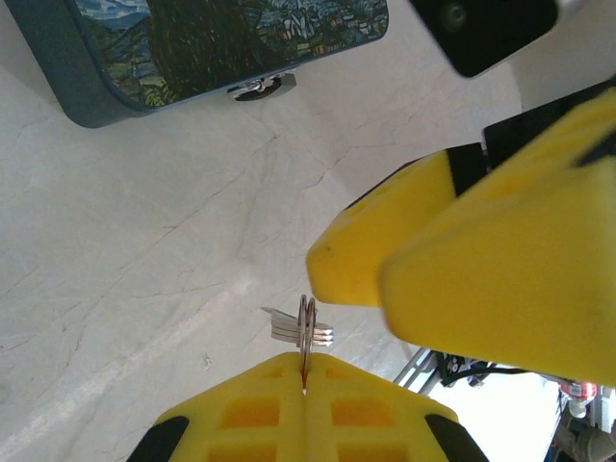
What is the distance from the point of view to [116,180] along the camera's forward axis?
0.655 ft

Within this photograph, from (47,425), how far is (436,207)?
21.2cm

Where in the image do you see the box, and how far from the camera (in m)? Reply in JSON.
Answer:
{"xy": [192, 48], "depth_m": 0.143}

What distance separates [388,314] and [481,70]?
98 millimetres

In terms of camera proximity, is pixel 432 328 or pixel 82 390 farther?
pixel 82 390

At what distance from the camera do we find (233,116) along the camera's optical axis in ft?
0.797

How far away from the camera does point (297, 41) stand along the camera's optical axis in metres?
0.177

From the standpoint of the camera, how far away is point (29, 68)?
0.170 m

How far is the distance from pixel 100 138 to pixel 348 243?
5.97 inches

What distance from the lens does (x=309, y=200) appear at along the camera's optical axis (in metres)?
0.295

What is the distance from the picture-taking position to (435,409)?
0.211 ft

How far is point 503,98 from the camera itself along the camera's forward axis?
0.529 m

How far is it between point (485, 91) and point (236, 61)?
17.34 inches

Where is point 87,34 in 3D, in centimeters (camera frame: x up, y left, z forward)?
(6.3, 6.9, 12.0)

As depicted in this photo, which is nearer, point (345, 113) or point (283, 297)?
point (283, 297)

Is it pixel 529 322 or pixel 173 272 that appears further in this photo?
pixel 173 272

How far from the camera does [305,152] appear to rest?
288 millimetres

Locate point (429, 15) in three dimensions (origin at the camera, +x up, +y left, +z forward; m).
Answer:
(0.072, -0.042, 0.124)
